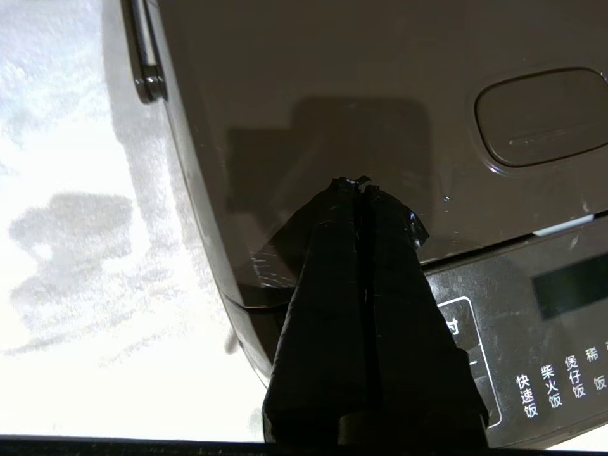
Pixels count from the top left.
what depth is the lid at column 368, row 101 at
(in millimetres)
About 159 mm.
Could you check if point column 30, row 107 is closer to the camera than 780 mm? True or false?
True.
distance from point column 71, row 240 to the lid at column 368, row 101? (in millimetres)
About 260 mm.
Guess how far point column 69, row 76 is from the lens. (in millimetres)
About 331 mm.
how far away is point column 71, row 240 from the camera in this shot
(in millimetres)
About 315 mm.
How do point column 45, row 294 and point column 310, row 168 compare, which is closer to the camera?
Point column 310, row 168.
